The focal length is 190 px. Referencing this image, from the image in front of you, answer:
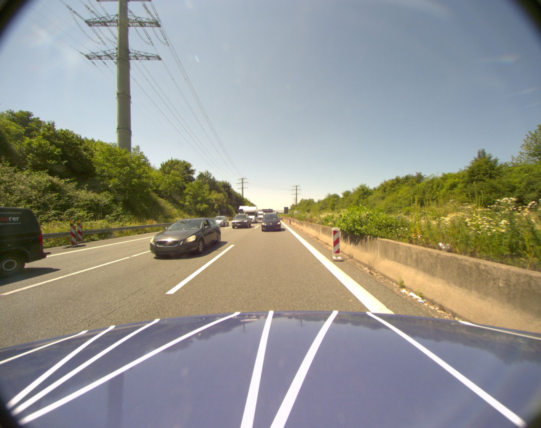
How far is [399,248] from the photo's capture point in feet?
14.7

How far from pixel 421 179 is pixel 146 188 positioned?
47.1 meters

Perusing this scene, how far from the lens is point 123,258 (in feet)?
25.5

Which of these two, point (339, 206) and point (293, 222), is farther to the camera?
point (339, 206)

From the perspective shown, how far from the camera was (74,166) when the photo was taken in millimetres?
20456

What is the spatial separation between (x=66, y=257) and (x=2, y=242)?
3847 millimetres

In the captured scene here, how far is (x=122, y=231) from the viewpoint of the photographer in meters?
16.2

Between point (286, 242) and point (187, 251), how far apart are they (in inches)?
218

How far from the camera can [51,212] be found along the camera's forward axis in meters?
14.5

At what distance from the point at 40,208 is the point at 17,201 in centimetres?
133

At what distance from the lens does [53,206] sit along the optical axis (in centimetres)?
1441

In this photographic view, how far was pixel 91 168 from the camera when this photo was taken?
22.3 m

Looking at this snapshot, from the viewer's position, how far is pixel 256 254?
312 inches

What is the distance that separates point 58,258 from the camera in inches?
319

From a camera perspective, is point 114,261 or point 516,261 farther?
point 114,261

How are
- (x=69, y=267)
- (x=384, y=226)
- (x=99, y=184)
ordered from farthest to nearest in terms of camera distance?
1. (x=99, y=184)
2. (x=69, y=267)
3. (x=384, y=226)

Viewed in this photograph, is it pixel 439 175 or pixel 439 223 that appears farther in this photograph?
pixel 439 175

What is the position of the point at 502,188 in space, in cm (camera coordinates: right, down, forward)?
(2523, -299, 2071)

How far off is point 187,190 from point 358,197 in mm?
49147

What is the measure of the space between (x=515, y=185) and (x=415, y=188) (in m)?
14.8

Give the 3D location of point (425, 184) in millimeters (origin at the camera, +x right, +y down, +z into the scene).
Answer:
(27910, -5668, 34500)

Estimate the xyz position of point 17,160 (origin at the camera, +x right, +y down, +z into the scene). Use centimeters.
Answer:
(-2139, -469, 1598)

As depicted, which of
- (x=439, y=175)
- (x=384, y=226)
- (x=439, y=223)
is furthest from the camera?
(x=439, y=175)
